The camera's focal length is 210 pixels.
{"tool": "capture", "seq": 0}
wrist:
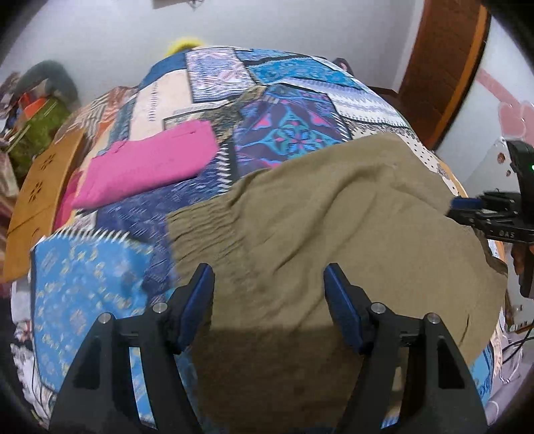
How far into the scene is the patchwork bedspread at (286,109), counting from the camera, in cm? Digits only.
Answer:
30
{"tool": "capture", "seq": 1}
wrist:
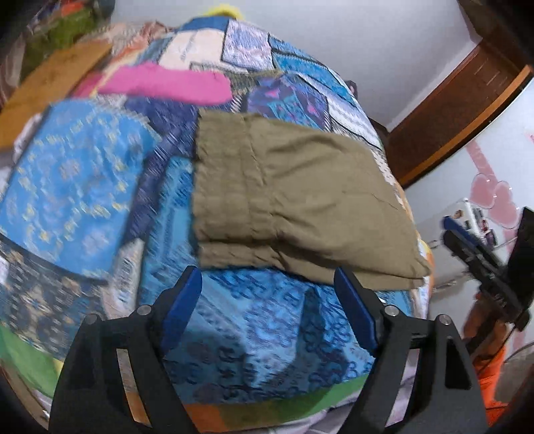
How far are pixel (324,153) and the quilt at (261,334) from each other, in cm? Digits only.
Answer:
20
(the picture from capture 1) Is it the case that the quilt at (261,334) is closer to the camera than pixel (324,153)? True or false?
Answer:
true
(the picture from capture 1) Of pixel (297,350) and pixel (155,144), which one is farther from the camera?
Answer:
pixel (155,144)
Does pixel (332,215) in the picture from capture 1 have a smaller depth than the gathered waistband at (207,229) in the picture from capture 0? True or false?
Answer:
false
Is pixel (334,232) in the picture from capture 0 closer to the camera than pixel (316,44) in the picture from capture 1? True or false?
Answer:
true
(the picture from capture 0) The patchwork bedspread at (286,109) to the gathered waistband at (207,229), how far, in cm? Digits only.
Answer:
26
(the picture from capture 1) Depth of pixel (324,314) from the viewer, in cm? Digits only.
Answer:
13
